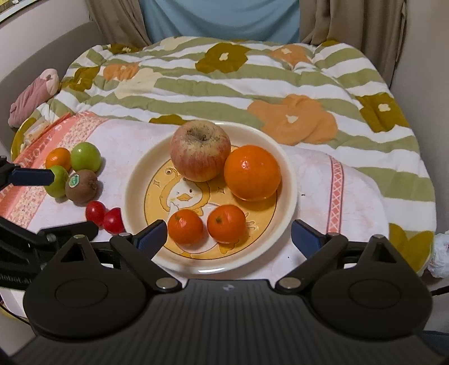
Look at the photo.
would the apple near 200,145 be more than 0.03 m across yes
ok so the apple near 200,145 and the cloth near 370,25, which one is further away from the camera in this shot the cloth
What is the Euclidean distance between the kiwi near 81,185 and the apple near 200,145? 0.184 m
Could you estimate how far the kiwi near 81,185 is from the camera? 0.242 m
